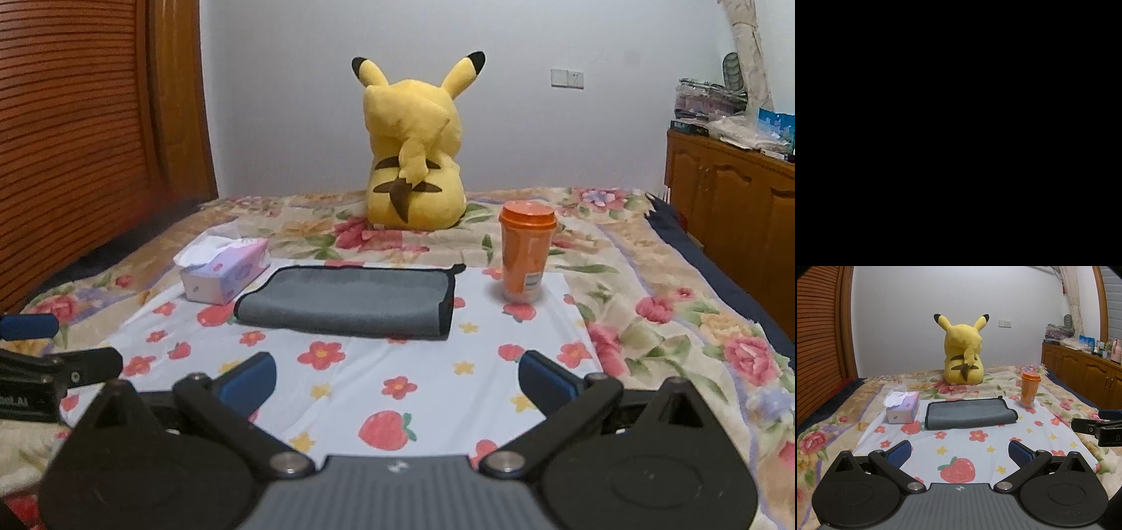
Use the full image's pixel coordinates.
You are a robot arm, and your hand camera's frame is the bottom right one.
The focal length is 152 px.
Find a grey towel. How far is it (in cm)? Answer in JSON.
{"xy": [970, 414], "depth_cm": 51.0}
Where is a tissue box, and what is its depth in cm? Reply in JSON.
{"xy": [903, 408], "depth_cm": 46.0}
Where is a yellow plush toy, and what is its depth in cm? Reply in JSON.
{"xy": [963, 355], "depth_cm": 80.6}
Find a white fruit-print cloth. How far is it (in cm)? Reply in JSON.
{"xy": [959, 448], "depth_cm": 38.0}
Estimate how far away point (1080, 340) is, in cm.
124.6
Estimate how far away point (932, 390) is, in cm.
77.3
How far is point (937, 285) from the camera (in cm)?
133.1
